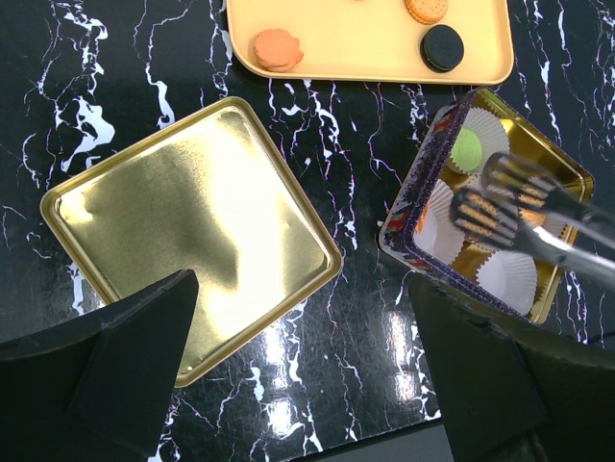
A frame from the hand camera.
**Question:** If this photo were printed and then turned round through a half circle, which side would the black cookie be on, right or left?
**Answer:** left

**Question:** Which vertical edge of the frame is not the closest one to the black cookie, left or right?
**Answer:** left

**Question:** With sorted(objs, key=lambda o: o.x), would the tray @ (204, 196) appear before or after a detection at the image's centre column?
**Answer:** before

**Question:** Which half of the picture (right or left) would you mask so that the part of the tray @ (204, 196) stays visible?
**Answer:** right

